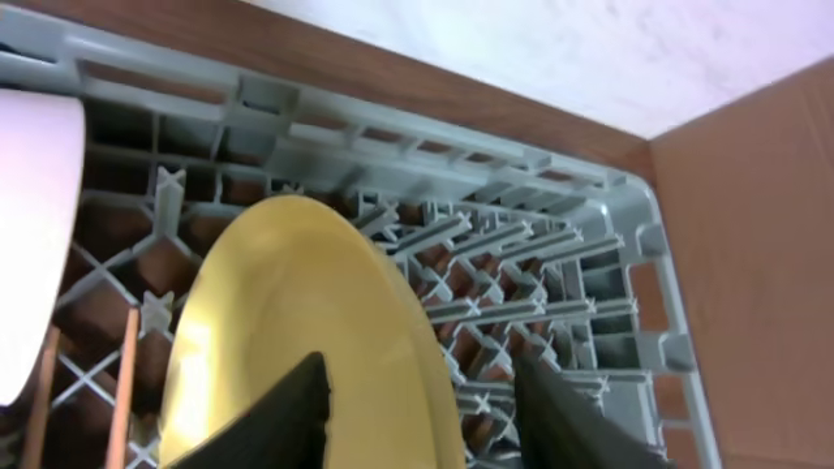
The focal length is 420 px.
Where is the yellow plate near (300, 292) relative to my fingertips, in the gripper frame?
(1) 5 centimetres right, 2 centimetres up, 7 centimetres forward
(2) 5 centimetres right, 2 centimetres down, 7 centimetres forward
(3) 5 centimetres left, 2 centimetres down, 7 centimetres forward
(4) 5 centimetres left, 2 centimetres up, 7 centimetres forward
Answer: (3)
